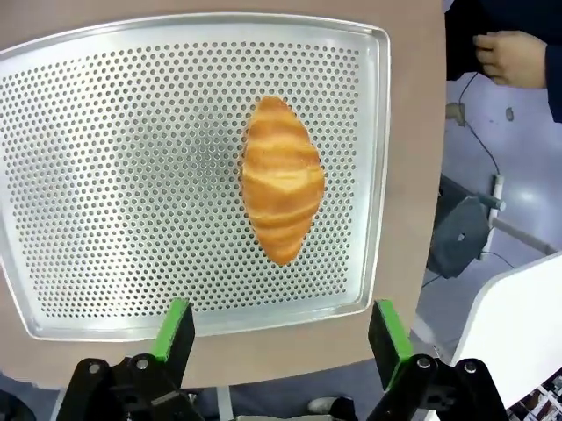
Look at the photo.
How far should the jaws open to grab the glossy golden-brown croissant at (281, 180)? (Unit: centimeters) 7
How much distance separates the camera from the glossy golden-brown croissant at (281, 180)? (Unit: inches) 9
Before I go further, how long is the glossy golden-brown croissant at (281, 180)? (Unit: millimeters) 142
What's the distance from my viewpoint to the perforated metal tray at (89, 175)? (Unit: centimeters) 25
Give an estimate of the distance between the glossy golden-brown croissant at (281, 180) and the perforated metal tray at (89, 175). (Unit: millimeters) 174
